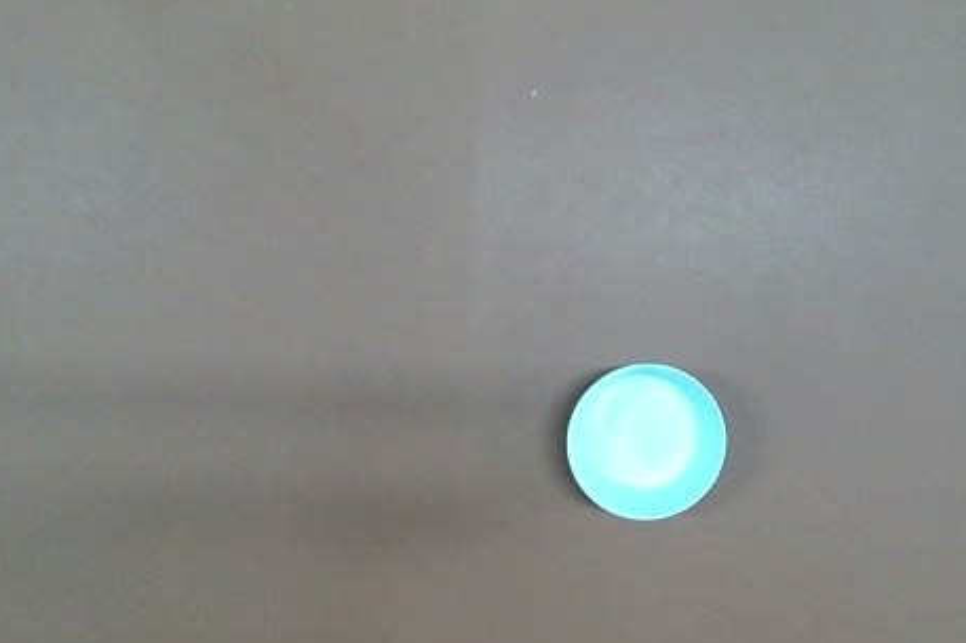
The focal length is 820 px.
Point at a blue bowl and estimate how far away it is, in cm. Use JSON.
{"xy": [648, 424], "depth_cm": 64.7}
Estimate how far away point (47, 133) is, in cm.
63.3
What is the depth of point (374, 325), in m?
0.650
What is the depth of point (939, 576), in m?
0.671
